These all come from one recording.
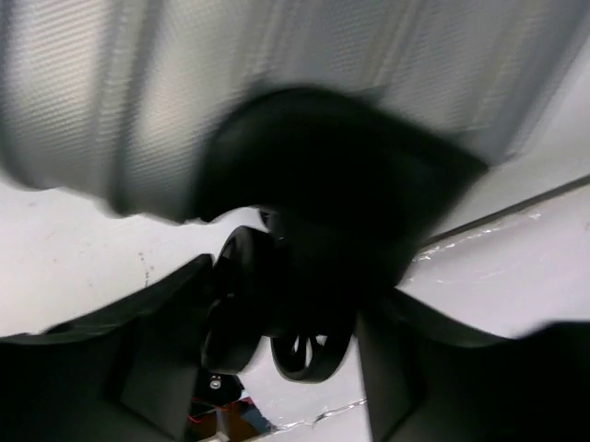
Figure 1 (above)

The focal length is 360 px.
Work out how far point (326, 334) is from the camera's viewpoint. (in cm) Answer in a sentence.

I'd estimate 13.1 cm.

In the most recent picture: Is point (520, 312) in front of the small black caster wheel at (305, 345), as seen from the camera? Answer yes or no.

No

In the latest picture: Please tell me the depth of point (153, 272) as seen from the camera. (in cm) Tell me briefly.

Roughly 31.1 cm.

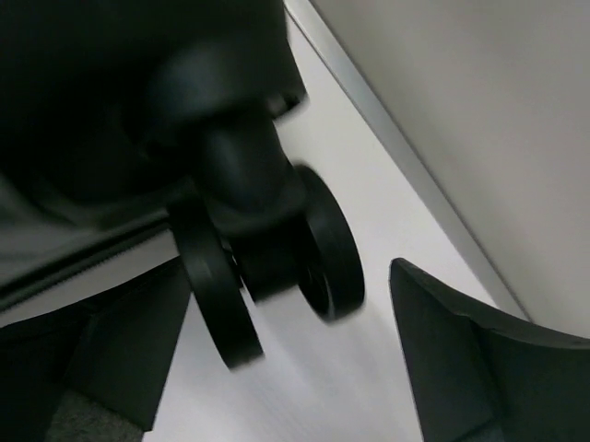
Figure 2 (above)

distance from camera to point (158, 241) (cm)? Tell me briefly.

Maybe 23.8 cm.

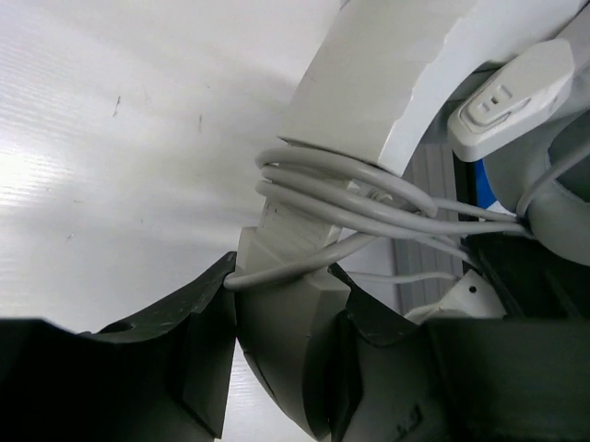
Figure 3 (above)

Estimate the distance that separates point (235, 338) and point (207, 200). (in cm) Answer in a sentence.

The distance is about 19.2 cm.

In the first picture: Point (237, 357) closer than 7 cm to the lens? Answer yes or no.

No

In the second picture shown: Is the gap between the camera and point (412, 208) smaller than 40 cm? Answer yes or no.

Yes

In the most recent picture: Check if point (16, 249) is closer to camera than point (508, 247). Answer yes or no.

No

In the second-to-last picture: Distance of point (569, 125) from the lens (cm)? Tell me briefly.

20.3 cm, roughly.

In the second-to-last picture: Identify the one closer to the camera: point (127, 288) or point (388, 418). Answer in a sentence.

I'd say point (127, 288).

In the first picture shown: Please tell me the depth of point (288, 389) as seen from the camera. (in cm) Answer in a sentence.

Point (288, 389) sits about 35.9 cm away.

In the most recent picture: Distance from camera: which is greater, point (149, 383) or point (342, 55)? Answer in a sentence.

The more distant is point (342, 55).

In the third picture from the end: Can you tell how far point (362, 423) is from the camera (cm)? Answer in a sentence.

The camera is 39.0 cm from point (362, 423).

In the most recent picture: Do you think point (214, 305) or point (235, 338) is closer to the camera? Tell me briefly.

Point (214, 305), by the look of it.

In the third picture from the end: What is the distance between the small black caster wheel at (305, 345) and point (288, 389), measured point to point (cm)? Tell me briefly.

25.6 cm

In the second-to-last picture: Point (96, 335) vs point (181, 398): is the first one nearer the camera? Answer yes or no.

Yes

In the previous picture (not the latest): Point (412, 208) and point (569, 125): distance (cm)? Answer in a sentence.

It's about 12.1 cm.

